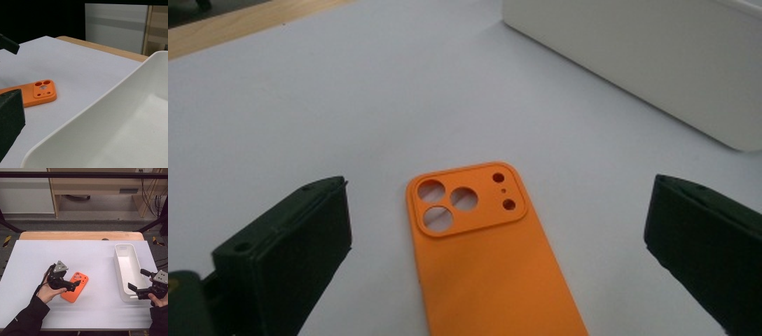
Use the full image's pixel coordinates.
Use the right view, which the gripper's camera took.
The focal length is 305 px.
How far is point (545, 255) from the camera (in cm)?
16.9
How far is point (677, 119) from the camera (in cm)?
25.9
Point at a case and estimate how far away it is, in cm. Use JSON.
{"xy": [483, 266], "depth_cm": 16.4}
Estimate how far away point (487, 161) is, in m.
0.219
